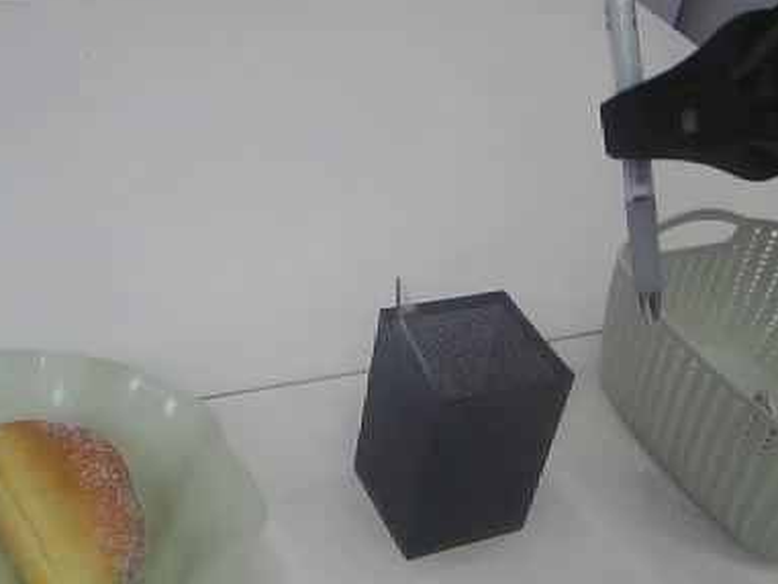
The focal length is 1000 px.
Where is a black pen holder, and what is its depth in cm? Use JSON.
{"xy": [466, 393], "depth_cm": 44.5}
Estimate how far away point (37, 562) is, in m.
0.43
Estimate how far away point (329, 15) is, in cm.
102.9
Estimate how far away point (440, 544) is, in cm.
51.4
